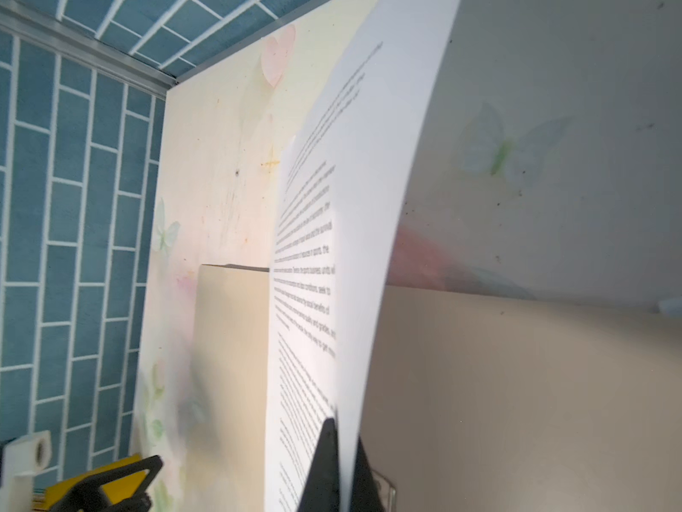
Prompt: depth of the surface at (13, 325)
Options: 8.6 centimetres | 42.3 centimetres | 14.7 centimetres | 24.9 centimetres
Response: 42.3 centimetres

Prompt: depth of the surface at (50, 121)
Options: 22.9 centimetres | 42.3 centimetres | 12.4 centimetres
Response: 42.3 centimetres

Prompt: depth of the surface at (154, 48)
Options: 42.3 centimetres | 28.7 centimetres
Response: 42.3 centimetres

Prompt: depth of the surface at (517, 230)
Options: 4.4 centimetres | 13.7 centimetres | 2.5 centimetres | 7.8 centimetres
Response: 13.7 centimetres

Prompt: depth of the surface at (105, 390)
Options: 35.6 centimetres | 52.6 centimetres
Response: 52.6 centimetres

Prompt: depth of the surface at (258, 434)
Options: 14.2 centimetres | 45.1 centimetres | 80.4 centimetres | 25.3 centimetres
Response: 25.3 centimetres

